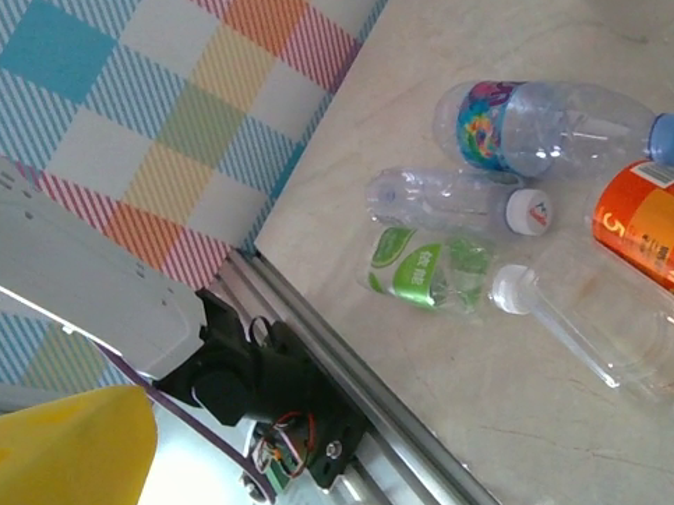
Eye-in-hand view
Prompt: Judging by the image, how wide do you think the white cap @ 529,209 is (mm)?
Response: The white cap @ 529,209: about 34 mm.

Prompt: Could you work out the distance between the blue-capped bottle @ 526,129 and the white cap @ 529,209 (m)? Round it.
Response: The distance is about 0.06 m.

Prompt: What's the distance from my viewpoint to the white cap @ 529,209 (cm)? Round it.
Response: The white cap @ 529,209 sits about 38 cm away.

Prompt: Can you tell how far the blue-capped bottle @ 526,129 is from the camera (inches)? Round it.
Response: Depth: 15 in.

